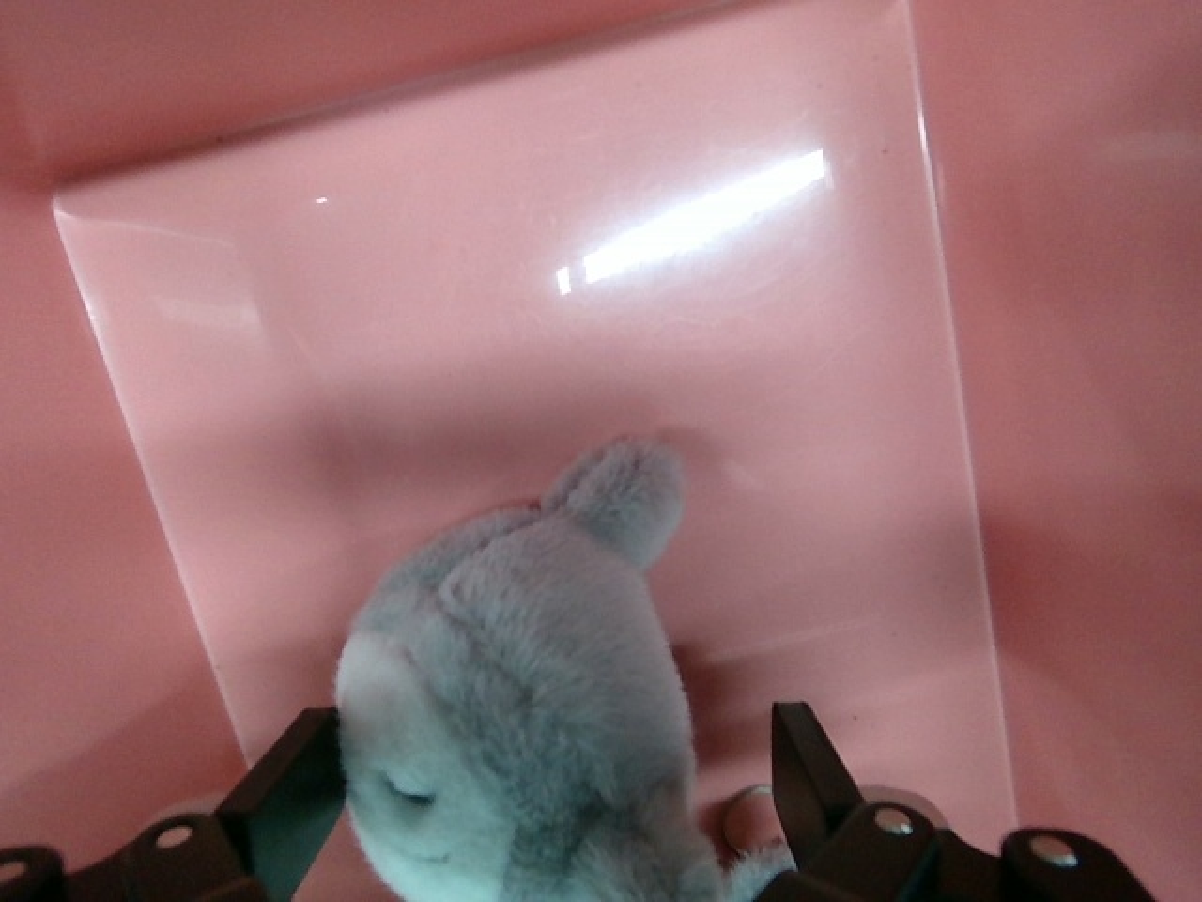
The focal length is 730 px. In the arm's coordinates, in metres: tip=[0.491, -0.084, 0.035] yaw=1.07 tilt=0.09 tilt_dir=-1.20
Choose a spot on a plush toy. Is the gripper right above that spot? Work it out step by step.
Plush toy: pixel (517, 733)
Going straight down, the gripper lands at: (557, 718)
Error right in the image ≈ -0.003 m
Error up in the image ≈ 0.018 m (measured in the arm's xy plane; from this camera angle, the point appears below the landing spot)
Image right, in the arm's axes = (cos(yaw), sin(yaw)) = (cos(1.07), sin(1.07)) = (0.480, 0.877)
Image up, in the arm's axes = (-sin(yaw), cos(yaw)) = (-0.877, 0.480)
Move = error right × image right + error up × image up = -0.003 × (0.480, 0.877) + 0.018 × (-0.877, 0.480) = (-0.017, 0.006) m
Goal = tip + move = (0.491, -0.084) + (-0.017, 0.006) = (0.474, -0.078) m
Distance to move = √((-0.017)² + 0.006²) = 0.018 m
Lined up (within 0.02 m)? 0.018 < 0.02, so yes
